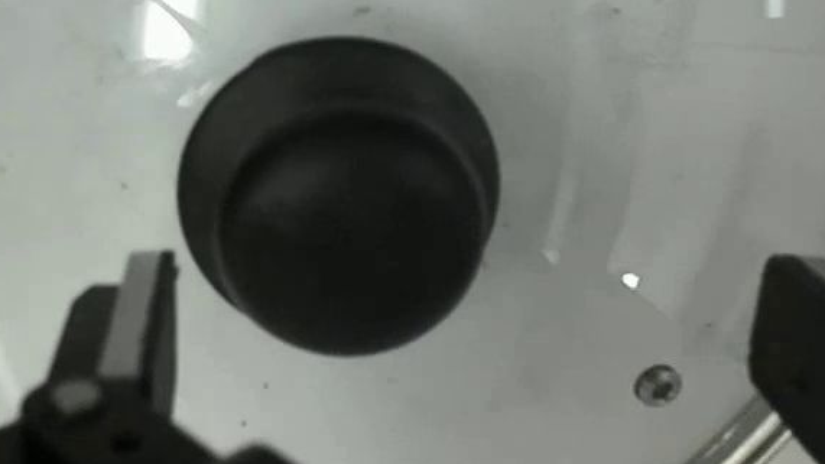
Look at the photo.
The width across the round black knob works out to 6 centimetres.
